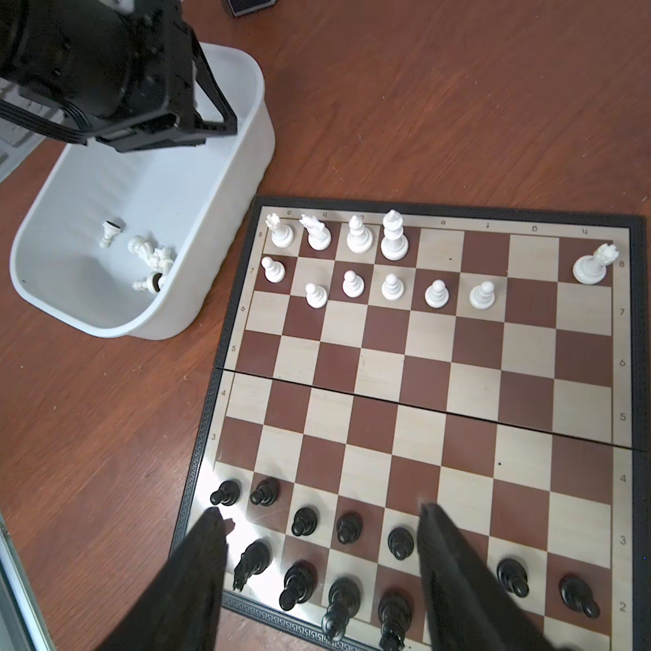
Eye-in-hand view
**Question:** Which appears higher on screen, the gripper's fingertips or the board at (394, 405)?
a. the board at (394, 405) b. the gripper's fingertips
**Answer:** a

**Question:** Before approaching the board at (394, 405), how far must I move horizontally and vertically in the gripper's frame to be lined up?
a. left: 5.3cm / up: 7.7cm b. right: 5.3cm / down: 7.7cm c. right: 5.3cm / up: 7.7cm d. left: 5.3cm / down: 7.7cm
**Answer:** b

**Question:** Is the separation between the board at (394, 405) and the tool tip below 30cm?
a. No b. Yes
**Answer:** b

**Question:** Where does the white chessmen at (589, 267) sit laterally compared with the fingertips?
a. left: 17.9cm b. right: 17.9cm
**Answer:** b

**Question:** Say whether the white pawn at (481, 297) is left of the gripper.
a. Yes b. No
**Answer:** b

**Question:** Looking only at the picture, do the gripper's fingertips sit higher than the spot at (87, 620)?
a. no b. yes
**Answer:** b

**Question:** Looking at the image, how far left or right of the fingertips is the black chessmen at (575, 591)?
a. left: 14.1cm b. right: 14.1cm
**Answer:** b

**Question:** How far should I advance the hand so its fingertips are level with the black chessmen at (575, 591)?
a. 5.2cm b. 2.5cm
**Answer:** a

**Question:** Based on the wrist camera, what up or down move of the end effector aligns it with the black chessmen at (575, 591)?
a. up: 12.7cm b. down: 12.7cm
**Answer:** b

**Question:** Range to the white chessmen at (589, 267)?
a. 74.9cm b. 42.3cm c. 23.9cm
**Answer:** c

